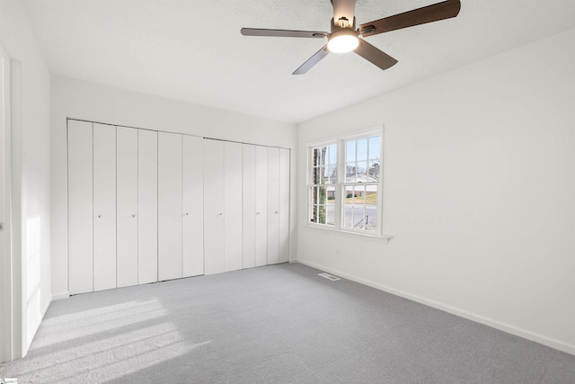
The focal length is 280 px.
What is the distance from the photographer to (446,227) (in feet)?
10.6

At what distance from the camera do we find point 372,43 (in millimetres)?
2650

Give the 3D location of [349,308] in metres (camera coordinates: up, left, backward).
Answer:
(-1.33, -0.72, -3.23)

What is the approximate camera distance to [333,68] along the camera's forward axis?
3.15m

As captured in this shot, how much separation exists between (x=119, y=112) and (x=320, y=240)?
12.0 feet

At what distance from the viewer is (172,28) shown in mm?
2447

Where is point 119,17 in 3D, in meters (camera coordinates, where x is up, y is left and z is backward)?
(1.43, 1.38, -2.31)

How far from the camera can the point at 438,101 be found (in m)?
3.30

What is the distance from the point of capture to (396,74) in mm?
3273

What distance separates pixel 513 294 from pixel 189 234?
409 centimetres

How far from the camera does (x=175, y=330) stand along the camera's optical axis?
2668 millimetres

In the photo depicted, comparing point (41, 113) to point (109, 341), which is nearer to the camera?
point (109, 341)

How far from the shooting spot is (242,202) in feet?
16.1

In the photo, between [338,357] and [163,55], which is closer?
[338,357]

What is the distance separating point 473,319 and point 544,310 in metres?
0.62

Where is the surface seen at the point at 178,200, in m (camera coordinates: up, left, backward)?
(-0.12, 1.67, -4.29)

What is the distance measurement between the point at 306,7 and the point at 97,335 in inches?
131

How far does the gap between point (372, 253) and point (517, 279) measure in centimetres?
166

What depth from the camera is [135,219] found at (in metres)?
3.97

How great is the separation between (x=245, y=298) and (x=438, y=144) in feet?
9.81

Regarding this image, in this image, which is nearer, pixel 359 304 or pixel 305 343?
pixel 305 343

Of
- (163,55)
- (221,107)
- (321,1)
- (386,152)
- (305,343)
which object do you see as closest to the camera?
(321,1)

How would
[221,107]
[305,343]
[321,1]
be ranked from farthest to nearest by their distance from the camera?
[221,107] → [305,343] → [321,1]
